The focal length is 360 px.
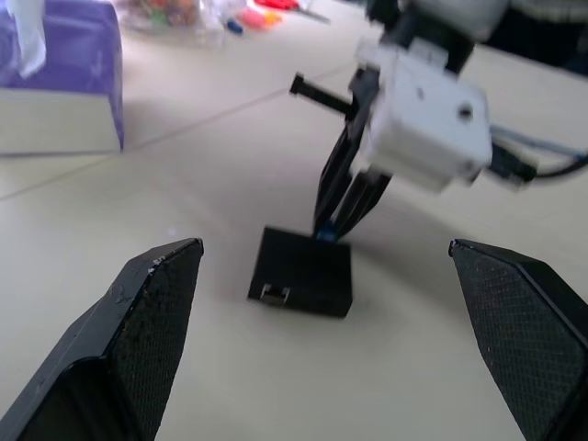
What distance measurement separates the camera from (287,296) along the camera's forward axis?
0.180m

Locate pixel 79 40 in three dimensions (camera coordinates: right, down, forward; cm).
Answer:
(-13.7, -11.6, 23.3)

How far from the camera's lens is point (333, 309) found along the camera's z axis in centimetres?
18.2

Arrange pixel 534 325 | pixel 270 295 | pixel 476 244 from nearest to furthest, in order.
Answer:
pixel 534 325 < pixel 476 244 < pixel 270 295

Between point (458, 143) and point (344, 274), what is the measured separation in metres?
0.088

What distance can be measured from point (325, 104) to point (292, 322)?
0.120 metres

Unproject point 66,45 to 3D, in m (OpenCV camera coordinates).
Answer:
(-0.141, -0.110, 0.226)

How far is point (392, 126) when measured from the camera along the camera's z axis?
128 millimetres

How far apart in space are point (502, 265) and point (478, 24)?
0.145 m

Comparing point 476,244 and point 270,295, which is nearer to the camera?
point 476,244

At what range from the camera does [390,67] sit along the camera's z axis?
0.143 meters

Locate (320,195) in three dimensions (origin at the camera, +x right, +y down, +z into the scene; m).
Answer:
(0.015, -0.016, 0.212)

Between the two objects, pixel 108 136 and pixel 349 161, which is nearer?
pixel 349 161

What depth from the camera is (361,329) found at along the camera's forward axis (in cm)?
18.3

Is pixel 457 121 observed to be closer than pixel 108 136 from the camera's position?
Yes

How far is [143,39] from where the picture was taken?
0.405 m

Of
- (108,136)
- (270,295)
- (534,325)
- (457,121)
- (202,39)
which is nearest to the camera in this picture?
(534,325)

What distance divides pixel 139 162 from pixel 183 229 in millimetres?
76

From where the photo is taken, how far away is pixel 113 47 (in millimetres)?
247

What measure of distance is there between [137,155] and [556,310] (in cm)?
26.0

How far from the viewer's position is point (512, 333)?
7.3 centimetres

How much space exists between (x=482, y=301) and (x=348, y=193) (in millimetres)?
116

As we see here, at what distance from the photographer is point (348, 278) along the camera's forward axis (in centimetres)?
18.8
